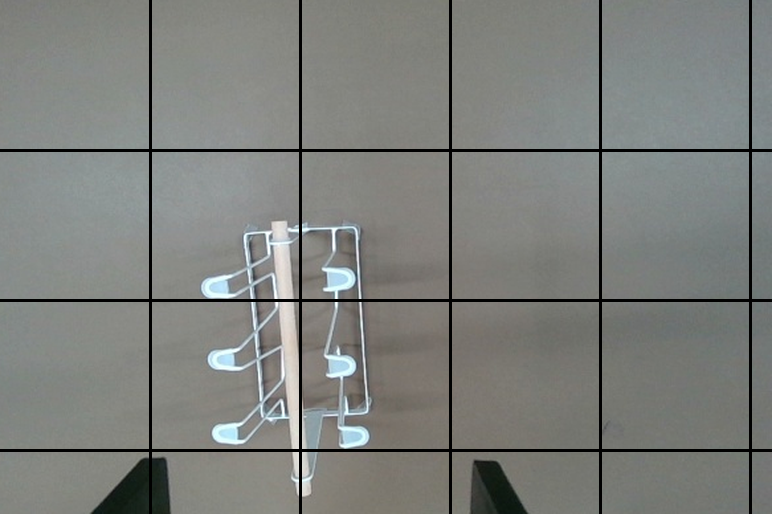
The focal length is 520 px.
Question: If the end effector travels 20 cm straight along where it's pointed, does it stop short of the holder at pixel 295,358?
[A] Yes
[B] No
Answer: [A]

